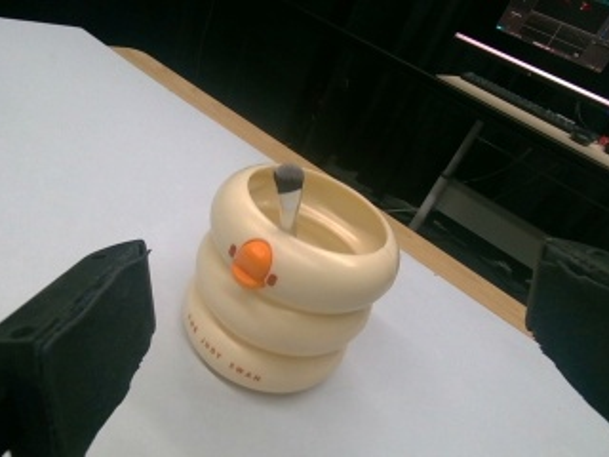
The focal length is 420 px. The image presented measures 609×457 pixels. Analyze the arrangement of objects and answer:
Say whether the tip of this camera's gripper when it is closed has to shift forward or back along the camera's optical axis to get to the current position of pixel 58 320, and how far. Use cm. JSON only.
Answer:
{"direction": "back", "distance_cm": 5.3}

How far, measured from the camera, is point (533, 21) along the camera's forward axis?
139.2 centimetres

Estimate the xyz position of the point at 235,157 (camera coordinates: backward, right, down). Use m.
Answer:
(-0.455, -0.076, -0.078)

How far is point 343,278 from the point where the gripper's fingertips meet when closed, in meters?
0.074

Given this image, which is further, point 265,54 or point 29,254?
point 265,54

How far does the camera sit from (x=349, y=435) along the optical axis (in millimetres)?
230

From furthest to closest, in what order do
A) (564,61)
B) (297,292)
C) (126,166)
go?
(564,61), (126,166), (297,292)

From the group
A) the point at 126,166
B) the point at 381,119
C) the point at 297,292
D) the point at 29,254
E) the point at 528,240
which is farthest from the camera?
the point at 381,119

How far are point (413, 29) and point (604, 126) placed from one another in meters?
0.925

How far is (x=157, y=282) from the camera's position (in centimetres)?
26.6

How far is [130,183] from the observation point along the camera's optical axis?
340 mm

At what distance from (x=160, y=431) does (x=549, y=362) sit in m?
0.333

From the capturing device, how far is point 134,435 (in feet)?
0.618

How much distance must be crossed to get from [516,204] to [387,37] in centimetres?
96.5

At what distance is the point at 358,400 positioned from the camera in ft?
0.825

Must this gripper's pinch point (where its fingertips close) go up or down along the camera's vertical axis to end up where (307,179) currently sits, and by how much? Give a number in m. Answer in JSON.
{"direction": "up", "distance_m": 0.036}

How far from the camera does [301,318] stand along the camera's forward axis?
0.641ft

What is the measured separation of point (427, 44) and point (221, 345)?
199.8cm

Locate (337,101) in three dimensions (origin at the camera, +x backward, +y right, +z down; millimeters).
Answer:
(-1597, 128, -489)

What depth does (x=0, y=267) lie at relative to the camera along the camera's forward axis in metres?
0.231

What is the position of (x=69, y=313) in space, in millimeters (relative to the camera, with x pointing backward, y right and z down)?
(-62, -35, 13)

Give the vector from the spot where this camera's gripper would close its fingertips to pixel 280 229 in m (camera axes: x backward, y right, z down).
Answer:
(-0.072, -0.019, -0.006)

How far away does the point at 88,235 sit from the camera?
27.7 cm

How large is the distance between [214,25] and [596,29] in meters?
1.257

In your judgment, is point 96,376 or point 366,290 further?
point 366,290

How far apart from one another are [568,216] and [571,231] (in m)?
0.061

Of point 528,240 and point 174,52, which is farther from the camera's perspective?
point 528,240
